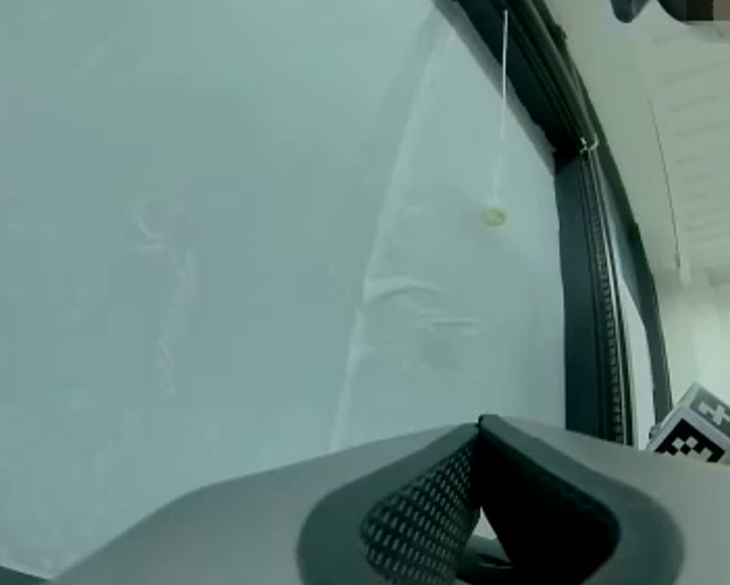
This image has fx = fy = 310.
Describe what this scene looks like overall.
A pale, slightly creased sheet fills most of the view, with a dark frame along its right side. A thin light-coloured line runs down to a small yellowish round thing. Dark gripper fingers with a textured pad are at the bottom, and a block with a black and white pattern is at the right edge.
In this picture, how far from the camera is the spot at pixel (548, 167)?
557 millimetres
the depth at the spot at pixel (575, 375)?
404 millimetres
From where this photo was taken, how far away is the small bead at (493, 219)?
351 millimetres
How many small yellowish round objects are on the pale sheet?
Just one.
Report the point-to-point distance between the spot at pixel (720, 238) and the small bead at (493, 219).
3108 millimetres
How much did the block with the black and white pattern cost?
The photo can't tell us that.
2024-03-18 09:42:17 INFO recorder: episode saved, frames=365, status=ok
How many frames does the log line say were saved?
365 frames
